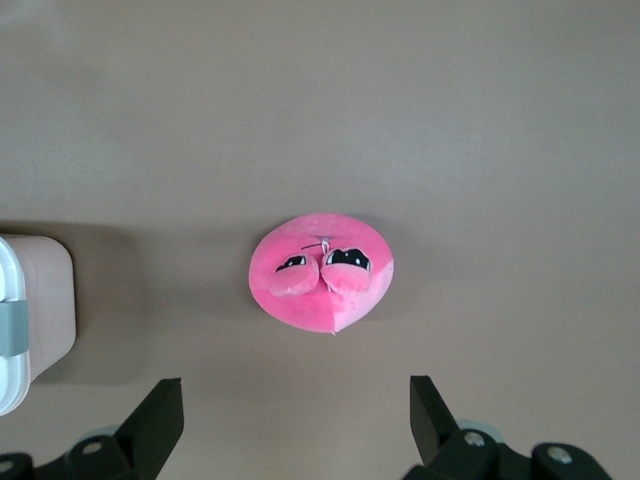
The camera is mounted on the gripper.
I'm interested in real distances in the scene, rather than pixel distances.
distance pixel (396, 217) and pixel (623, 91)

352 mm

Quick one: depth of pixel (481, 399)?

599 mm

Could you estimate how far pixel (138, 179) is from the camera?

569 mm

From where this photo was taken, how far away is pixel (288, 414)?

614 mm

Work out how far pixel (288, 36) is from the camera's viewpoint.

532 mm

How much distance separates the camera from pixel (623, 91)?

527 mm

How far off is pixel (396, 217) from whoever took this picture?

564 mm

